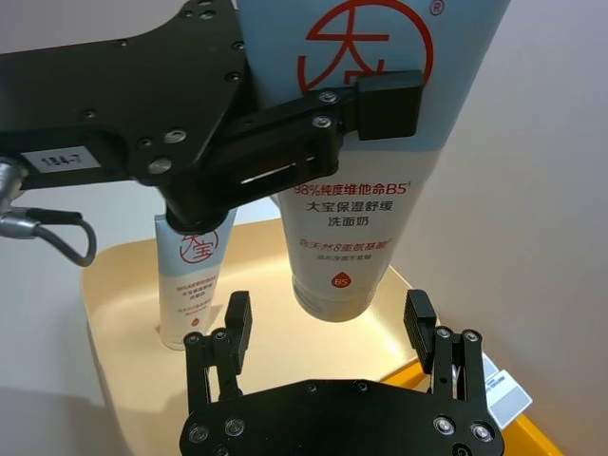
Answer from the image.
Of the spot at pixel x=107, y=150 and the spot at pixel x=281, y=347, the more distant from the viewpoint is the spot at pixel x=281, y=347.
Of the spot at pixel x=190, y=202 and the spot at pixel x=551, y=18, the more distant from the viewpoint is the spot at pixel x=551, y=18.
Of the spot at pixel x=13, y=145 and the spot at pixel x=22, y=14, the more distant from the viewpoint is the spot at pixel x=22, y=14.
